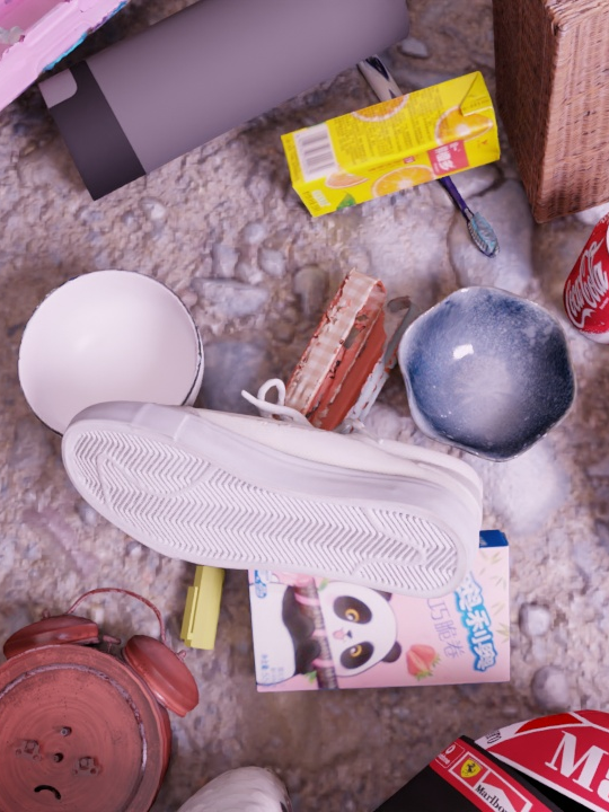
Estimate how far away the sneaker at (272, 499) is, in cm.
59.3
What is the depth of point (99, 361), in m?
0.627
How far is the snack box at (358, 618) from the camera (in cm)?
61.7
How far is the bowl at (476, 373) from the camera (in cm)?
65.3
